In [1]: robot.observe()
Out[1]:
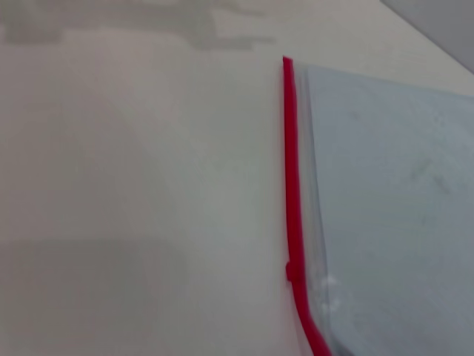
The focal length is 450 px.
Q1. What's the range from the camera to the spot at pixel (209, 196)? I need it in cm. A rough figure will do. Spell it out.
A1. Twenty-seven centimetres.

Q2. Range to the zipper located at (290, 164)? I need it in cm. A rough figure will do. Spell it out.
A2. Thirty-one centimetres.

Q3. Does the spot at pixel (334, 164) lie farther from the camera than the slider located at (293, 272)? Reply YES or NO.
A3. YES.

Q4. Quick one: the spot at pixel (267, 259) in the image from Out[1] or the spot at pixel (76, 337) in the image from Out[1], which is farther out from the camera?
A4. The spot at pixel (267, 259) in the image from Out[1].

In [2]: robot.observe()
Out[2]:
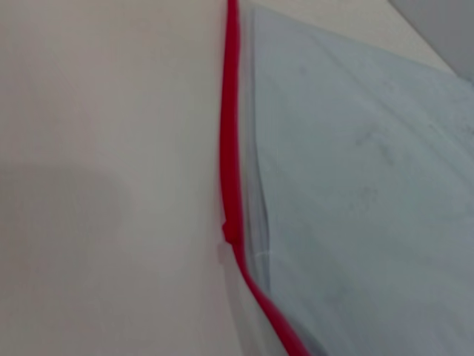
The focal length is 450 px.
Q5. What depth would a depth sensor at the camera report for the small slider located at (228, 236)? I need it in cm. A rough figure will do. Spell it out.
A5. Twenty-four centimetres.

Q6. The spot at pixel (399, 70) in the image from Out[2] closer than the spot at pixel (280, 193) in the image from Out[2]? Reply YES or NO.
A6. NO.

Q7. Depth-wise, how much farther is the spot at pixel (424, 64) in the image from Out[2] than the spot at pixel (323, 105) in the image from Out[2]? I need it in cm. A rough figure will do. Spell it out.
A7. Eight centimetres.

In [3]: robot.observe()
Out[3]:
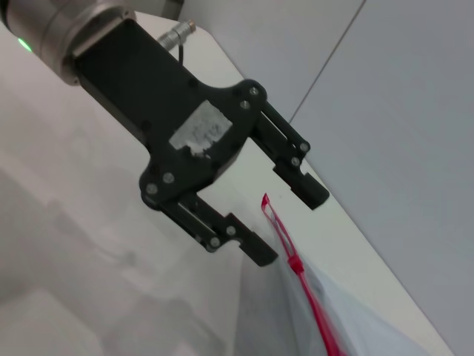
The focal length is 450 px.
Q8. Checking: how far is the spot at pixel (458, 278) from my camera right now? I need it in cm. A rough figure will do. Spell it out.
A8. Forty-five centimetres.

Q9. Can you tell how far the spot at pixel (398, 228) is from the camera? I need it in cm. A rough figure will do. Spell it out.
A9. Fifty centimetres.

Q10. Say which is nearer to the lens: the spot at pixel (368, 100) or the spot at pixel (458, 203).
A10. The spot at pixel (458, 203).

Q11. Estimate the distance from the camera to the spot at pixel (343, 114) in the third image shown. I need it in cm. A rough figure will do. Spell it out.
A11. Fifty-five centimetres.

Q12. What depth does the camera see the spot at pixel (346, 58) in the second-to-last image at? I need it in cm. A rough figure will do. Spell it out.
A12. Thirty-seven centimetres.

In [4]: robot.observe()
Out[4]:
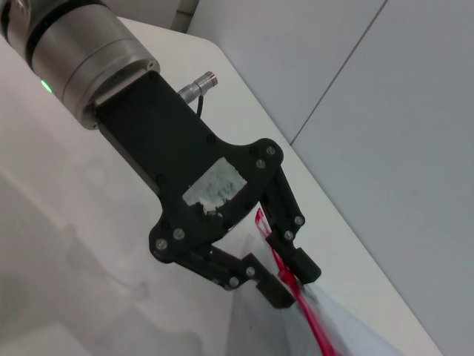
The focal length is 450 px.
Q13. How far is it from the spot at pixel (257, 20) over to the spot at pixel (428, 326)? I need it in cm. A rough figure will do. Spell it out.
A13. Fifty-one centimetres.

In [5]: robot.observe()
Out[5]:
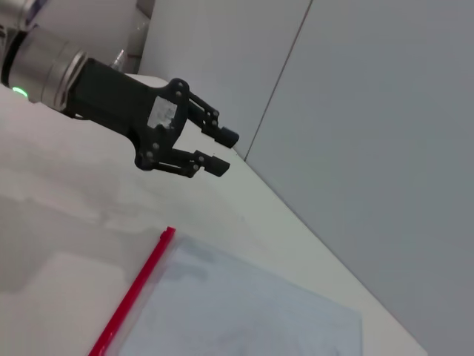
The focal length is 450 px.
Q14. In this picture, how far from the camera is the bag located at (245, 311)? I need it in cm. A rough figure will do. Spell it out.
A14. Forty-five centimetres.

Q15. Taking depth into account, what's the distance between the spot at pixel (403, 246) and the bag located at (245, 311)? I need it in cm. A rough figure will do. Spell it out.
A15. Nineteen centimetres.

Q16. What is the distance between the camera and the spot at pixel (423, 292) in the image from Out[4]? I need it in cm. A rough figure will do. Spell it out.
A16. Forty-nine centimetres.

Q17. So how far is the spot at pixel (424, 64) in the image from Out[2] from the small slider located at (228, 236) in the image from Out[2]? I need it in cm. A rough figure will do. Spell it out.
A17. Twenty-eight centimetres.

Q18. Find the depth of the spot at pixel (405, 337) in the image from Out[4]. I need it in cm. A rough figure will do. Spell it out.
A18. Forty-six centimetres.

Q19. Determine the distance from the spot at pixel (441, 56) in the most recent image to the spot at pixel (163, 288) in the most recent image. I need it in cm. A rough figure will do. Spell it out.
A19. Thirty-six centimetres.

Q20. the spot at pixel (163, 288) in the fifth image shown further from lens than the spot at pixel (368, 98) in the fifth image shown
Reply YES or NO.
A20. NO.

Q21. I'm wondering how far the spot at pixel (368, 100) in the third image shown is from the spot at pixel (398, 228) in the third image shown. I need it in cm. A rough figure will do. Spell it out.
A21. Fifteen centimetres.

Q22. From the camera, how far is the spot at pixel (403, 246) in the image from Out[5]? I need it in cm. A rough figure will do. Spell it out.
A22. Fifty centimetres.

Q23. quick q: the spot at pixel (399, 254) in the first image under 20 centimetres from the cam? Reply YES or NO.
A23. NO.

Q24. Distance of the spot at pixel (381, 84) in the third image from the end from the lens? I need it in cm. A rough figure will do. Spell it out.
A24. Fifty-one centimetres.

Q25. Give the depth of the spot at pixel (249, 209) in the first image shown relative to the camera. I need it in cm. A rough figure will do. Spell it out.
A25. Twenty-eight centimetres.

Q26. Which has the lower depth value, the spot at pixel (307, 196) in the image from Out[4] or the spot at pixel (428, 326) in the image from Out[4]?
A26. The spot at pixel (428, 326) in the image from Out[4].

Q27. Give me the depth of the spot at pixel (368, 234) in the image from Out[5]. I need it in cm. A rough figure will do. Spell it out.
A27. Fifty-four centimetres.

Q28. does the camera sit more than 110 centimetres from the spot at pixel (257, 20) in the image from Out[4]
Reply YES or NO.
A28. NO.

